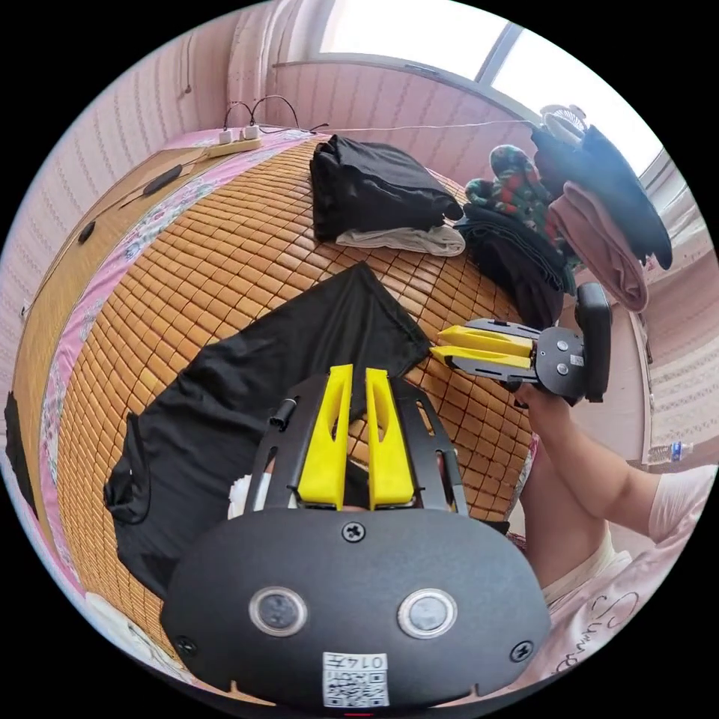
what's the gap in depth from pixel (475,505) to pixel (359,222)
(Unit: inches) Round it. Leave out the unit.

2

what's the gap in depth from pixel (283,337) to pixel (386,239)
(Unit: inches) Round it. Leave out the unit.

3

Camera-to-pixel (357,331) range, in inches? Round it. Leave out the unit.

13

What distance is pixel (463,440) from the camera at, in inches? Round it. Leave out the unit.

12

